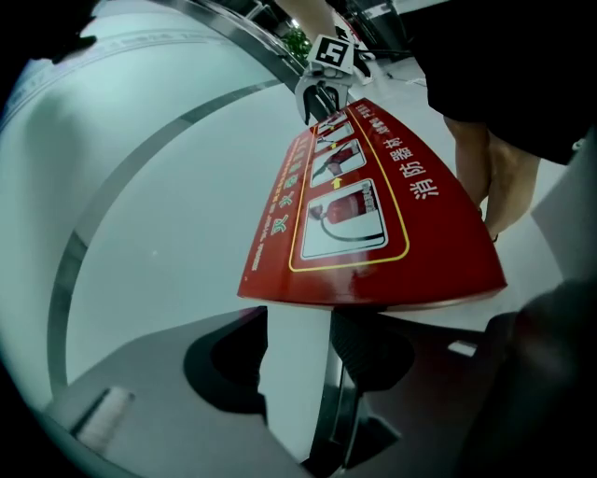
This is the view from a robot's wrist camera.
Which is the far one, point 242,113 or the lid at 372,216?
Point 242,113.
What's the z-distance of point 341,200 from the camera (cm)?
About 9.9 cm.
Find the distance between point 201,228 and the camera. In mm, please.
About 227 mm.
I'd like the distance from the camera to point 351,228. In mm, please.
About 84 mm.
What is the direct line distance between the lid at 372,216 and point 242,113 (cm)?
About 52.8 cm.
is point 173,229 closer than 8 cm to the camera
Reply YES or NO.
NO.
